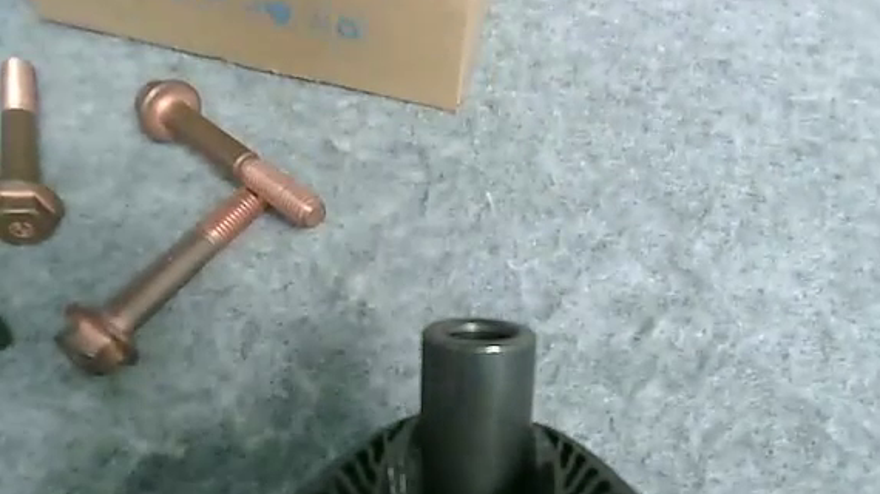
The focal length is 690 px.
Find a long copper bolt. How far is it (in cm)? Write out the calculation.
Pixel: (169, 105)
Edges: (144, 88), (301, 226)
Size in pixels = sqrt((301 - 144)**2 + (226 - 88)**2) = 209 px
Physical size ~ 6.5 cm
Distance = focal length * physical size / size in pixels = 690 * 6.5 / 209 = 21.5 cm
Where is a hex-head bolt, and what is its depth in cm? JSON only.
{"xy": [31, 210], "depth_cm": 18.9}
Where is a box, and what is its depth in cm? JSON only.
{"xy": [329, 10], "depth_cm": 21.9}
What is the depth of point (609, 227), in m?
0.227
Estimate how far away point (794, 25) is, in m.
0.300
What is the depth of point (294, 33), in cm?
22.9
